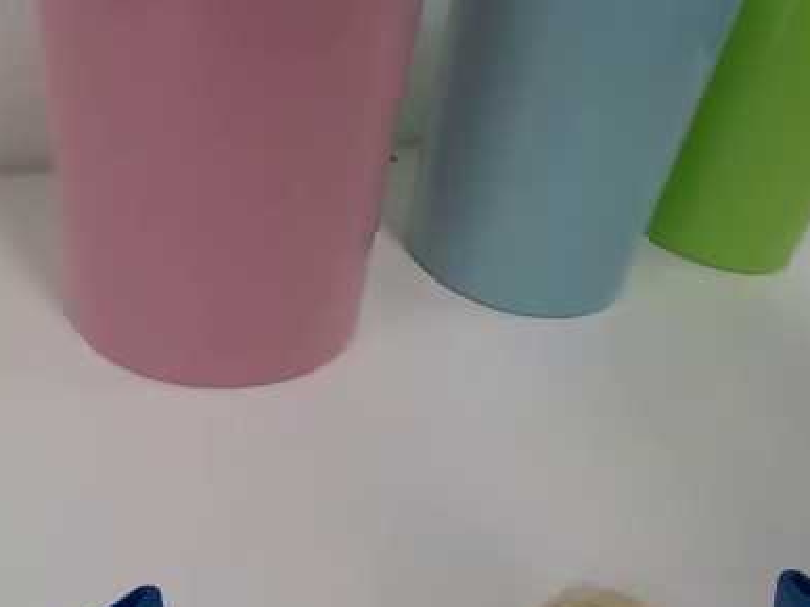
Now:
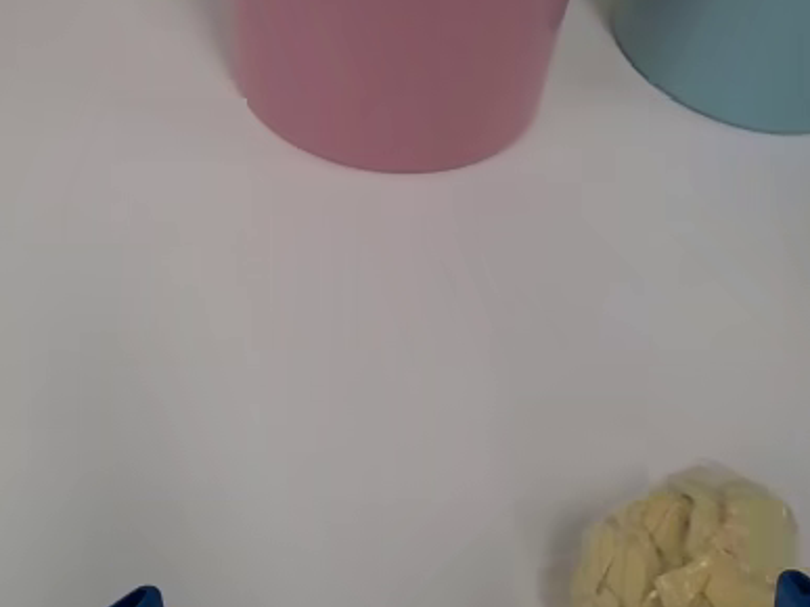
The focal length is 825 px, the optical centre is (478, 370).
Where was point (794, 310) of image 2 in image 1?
[609, 456]
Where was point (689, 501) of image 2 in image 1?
out of view
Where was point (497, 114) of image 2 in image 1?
[328, 323]
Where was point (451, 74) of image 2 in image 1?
[287, 292]
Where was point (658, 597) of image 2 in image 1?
out of view
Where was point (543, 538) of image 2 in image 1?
out of view
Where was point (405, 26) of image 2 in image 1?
[244, 255]
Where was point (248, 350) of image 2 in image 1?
[121, 567]
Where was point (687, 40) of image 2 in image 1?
[475, 250]
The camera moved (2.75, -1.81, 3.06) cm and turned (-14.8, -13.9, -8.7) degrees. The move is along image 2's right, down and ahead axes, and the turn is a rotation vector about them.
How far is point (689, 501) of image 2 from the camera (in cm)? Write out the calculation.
In image 1: out of view, so can't triangulate
Depth by eye ≈ 23.3 cm
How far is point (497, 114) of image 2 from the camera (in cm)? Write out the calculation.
In image 1: (328, 323)
Lens distortion: small
Without the rotation = (328, 323) rotated by (14.8, 13.9, 8.7) degrees = (554, 95)
Parallax in x = 554 - 497 = 57 px
Pixels from centre = 554 - 478 = 76 px
Depth = (focal length × move right - pixels from centre × move ahead) / parallax = (825 × 2.75 - 76 × 3.06) / 57 = (2268.75 - 232.56) / 57 = 2036.19 / 57 = 35.7 cm
